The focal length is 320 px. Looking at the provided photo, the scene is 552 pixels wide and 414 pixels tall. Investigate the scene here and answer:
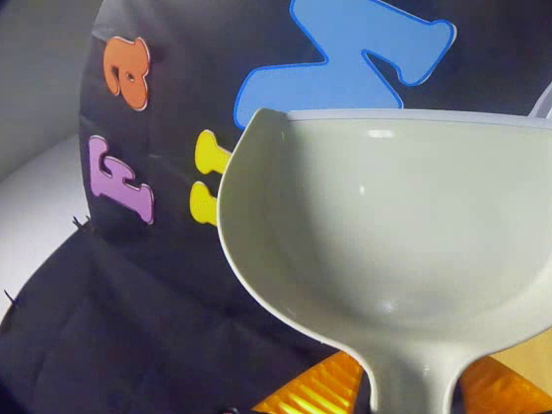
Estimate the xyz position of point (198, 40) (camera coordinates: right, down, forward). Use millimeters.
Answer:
(-192, -355, 542)

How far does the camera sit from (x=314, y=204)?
0.172 m

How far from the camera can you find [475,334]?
100 mm

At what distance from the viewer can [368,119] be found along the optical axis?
0.168 metres

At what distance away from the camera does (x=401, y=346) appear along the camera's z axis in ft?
0.363

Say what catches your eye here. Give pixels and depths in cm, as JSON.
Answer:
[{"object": "dustpan", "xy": [416, 227], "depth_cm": 14.4}]

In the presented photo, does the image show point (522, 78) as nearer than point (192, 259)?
Yes

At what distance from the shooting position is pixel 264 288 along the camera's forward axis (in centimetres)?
14.3

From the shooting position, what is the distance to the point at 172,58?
0.590m

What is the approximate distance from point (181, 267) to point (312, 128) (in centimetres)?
74.9

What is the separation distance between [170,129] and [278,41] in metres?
0.342

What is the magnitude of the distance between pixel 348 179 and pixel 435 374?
0.117 meters

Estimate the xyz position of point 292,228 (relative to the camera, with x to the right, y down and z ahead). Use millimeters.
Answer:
(9, 13, 173)

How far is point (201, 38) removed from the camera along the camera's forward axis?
1.761 feet

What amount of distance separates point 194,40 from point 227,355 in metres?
0.807

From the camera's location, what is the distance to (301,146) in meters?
0.185

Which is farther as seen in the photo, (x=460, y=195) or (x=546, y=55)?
(x=546, y=55)
